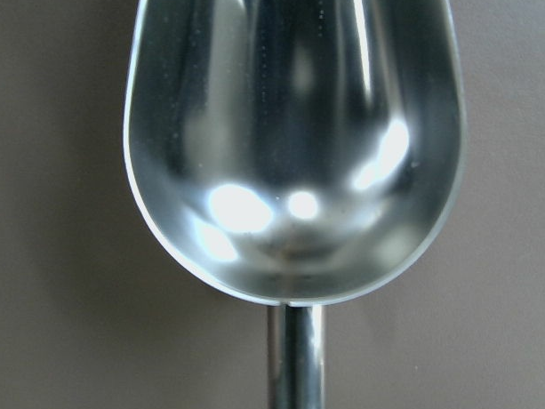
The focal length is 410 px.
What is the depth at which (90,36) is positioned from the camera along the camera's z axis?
0.147m

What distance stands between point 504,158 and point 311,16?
96 mm

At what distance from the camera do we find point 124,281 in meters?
0.169

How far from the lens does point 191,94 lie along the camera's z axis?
0.438 ft

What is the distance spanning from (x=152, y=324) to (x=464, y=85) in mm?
157

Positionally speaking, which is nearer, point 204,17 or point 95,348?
point 204,17

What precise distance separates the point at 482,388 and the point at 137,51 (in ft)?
0.653

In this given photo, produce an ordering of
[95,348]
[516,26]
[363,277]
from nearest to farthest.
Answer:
1. [363,277]
2. [516,26]
3. [95,348]

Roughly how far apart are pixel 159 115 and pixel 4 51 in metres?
0.069

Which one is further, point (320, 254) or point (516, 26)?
point (516, 26)

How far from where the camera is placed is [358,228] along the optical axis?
0.436 ft

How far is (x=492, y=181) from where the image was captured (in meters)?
0.165

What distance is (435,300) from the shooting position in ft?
0.576

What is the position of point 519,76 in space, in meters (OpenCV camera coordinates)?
(0.095, -0.049, 0.156)

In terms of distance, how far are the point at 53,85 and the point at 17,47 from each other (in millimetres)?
18

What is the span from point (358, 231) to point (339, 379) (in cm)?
8.5

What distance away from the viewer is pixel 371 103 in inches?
5.30

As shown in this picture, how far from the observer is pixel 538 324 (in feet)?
0.591

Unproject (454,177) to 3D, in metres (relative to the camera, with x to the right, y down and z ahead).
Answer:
(0.056, -0.008, 0.127)

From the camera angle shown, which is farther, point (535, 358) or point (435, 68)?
point (535, 358)

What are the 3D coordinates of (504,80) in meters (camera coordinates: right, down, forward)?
(0.089, -0.048, 0.156)

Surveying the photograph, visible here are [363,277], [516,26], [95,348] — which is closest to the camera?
[363,277]

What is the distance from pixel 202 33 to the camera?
0.132 m
